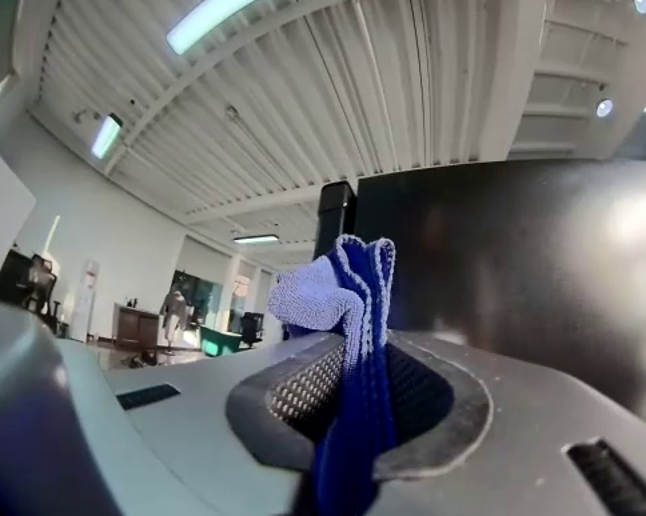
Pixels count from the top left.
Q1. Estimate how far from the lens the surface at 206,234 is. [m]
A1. about 4.852 m

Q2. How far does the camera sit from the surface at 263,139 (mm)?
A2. about 2121 mm

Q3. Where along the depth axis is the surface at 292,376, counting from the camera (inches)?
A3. about 2.6 in

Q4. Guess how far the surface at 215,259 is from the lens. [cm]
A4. about 517.5 cm

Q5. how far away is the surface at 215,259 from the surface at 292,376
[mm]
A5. about 5830 mm

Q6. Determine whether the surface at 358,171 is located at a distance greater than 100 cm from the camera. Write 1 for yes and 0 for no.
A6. 1

